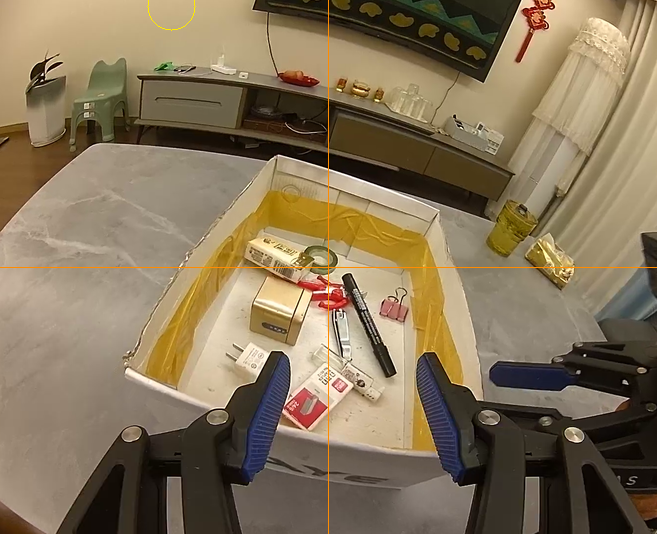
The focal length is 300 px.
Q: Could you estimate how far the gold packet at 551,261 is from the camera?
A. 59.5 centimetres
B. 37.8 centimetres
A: A. 59.5 centimetres
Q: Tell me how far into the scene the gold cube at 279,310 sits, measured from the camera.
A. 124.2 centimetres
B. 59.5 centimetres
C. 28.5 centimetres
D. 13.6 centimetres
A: C. 28.5 centimetres
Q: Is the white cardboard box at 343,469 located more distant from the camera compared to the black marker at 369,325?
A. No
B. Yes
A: A. No
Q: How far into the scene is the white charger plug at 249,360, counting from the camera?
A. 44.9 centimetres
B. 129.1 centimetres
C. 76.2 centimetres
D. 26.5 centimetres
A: D. 26.5 centimetres
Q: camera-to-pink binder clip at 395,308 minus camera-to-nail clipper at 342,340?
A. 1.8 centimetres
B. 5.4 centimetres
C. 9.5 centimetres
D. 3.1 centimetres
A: B. 5.4 centimetres
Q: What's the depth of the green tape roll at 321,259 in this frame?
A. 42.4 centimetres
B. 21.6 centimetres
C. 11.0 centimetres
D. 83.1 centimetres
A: A. 42.4 centimetres
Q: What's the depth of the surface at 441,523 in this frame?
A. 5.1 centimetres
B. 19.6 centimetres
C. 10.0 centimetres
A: B. 19.6 centimetres
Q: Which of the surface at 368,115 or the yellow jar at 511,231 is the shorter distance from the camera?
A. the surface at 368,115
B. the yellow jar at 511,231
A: B. the yellow jar at 511,231
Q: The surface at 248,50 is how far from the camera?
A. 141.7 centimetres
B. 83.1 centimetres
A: A. 141.7 centimetres
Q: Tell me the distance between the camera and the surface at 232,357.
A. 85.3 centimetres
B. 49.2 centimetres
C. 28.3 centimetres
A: C. 28.3 centimetres
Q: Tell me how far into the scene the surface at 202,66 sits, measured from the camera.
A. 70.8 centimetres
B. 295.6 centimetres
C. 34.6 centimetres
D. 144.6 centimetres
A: D. 144.6 centimetres
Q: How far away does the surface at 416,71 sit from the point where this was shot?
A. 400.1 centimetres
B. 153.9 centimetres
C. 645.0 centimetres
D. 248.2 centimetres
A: B. 153.9 centimetres
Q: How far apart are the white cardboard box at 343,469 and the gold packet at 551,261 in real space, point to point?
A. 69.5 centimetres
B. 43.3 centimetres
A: A. 69.5 centimetres
